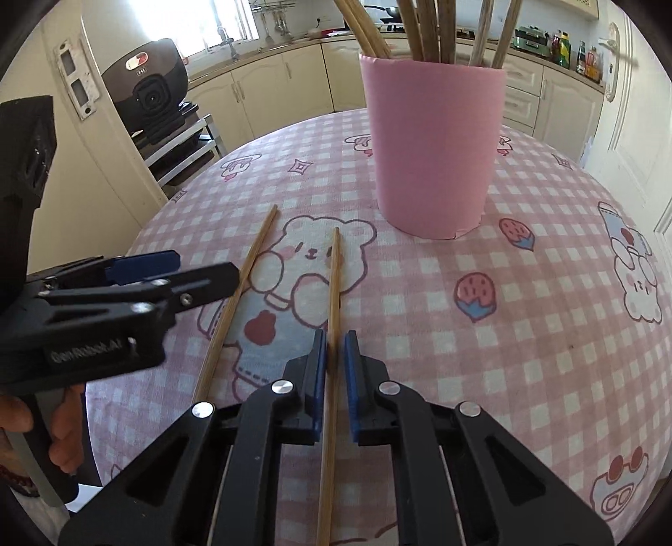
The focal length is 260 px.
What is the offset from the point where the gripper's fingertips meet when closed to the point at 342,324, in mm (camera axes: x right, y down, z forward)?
(4, -10, 6)

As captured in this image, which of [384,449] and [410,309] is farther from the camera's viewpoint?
[410,309]

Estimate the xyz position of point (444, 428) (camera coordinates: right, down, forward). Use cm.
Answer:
(3.4, 4.8, 6.4)

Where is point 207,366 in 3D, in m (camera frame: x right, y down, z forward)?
(-0.073, 0.053, 0.129)

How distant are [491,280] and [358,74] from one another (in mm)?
2081

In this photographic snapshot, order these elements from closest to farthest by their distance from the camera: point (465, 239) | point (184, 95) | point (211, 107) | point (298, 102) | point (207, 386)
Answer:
point (207, 386)
point (465, 239)
point (184, 95)
point (211, 107)
point (298, 102)

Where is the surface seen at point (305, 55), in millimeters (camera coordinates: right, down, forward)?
(-210, -1630, 1420)

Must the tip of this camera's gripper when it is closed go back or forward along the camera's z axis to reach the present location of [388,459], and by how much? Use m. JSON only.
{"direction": "back", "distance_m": 0.038}

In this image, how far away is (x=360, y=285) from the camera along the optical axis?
148 millimetres

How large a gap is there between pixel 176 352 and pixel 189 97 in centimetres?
149.6

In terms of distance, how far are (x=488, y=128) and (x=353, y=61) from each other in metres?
2.049

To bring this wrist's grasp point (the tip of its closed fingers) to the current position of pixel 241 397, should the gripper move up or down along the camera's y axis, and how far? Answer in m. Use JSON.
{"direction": "down", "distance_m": 0.028}

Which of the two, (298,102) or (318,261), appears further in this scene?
(298,102)

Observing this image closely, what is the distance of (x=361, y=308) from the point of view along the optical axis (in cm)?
13.9

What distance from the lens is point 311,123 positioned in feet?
1.015

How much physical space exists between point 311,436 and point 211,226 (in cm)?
19.6

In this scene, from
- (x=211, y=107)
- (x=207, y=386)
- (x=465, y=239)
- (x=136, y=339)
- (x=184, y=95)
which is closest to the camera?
(x=136, y=339)

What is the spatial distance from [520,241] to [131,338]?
21.6cm

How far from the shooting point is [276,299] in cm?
15.2

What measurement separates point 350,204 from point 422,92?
0.111 meters

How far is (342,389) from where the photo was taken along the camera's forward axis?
0.379 feet

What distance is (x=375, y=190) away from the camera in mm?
196

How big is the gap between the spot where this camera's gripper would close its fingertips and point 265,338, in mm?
40

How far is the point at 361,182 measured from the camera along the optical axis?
0.206 metres

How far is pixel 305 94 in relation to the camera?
164.2 centimetres

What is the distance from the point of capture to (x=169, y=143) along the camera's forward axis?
0.609 m

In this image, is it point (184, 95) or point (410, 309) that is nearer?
point (410, 309)
